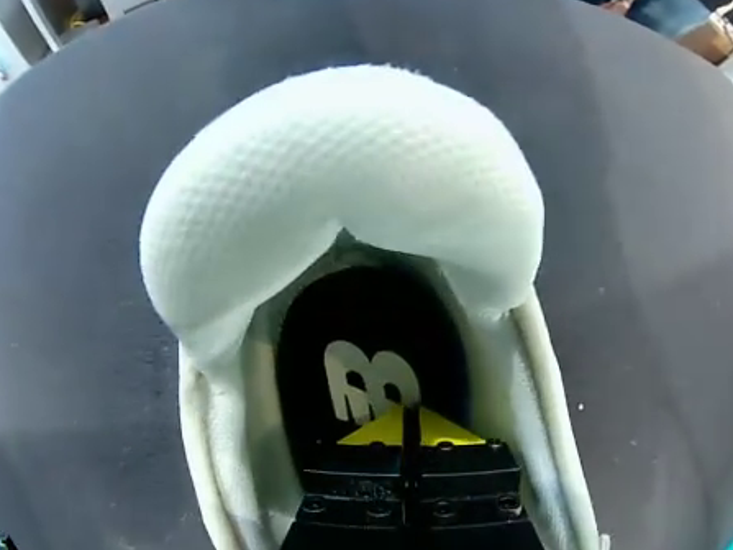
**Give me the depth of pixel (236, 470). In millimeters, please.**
From the lens, pixel (236, 470) is about 81 millimeters away.

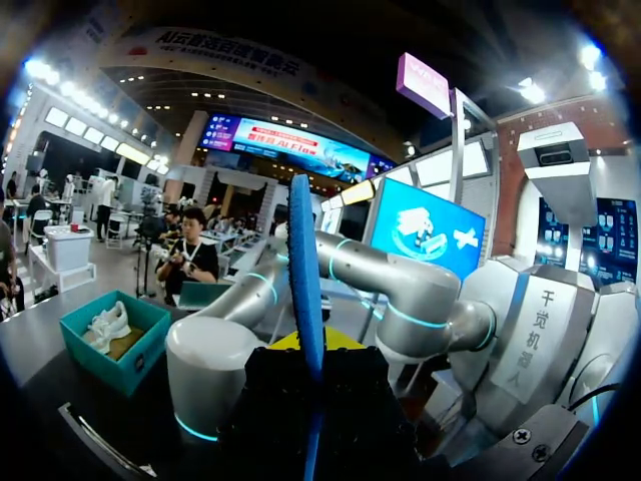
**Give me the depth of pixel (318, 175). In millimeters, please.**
From the lens, pixel (318, 175) is about 6731 millimeters away.

